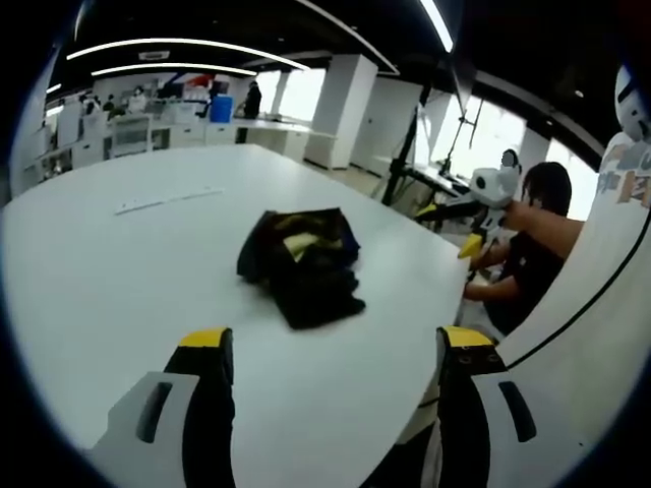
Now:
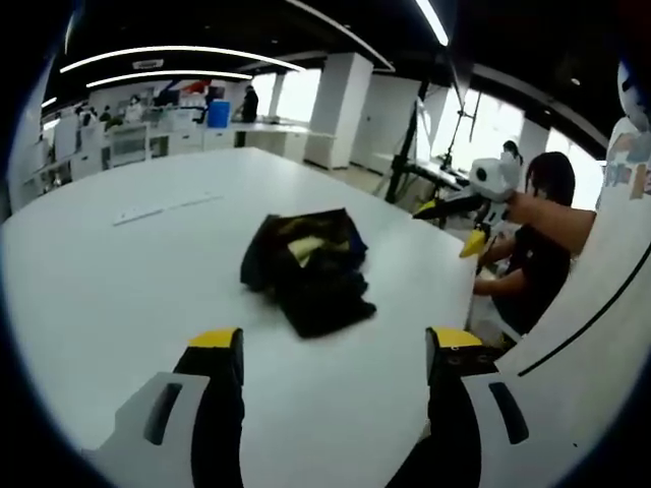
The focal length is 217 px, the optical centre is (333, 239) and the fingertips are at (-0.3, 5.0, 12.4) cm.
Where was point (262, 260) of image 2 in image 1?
[258, 254]
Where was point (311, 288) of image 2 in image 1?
[305, 282]
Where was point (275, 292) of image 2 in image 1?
[269, 284]
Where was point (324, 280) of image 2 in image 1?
[318, 275]
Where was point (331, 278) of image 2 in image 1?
[323, 273]
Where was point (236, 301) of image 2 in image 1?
[232, 292]
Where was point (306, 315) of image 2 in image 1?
[299, 308]
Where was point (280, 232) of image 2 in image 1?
[276, 227]
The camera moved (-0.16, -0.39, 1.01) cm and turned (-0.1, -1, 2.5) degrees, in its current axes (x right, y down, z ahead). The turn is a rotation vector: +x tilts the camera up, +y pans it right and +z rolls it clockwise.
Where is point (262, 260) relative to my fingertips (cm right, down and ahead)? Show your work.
Match in image 1: (258, 254)
Lens distortion: small
With the camera's turn undone = (258, 254) rotated by (0.1, 1, -2.5) degrees = (263, 257)
Parallax in y = 257 - 260 = -3 px, too small to triangulate
Depth by eye ~ 23.5 cm
Right of the camera ~ -8.1 cm
Down from the camera ~ 2.4 cm
Offset = (right, down, depth) - fingertips = (-8.1, 2.4, 23.5) - (-0.3, 5.0, 12.4) = (-7.8, -2.6, 11.1) cm
Between the fingers? no
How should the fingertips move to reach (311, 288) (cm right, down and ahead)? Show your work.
Match in image 1: (305, 282)
Lens distortion: small
With the camera's turn undone = (305, 282) rotated by (0.1, 1, -2.5) degrees = (311, 283)
Parallax in y = 283 - 288 = -5 px, too small to triangulate
Depth by eye ~ 24.0 cm
Right of the camera = (x - centre x) * depth / focal length = (311 - 333) * 24.0 / 217 = -2.4 cm
Down from the camera = (y - centre y) * depth / focal length = (288 - 239) * 24.0 / 217 = 5.4 cm
Offset = (right, down, depth) - fingertips = (-2.4, 5.4, 24.0) - (-0.3, 5.0, 12.4) = (-2.1, 0.4, 11.6) cm
Between the fingers? no
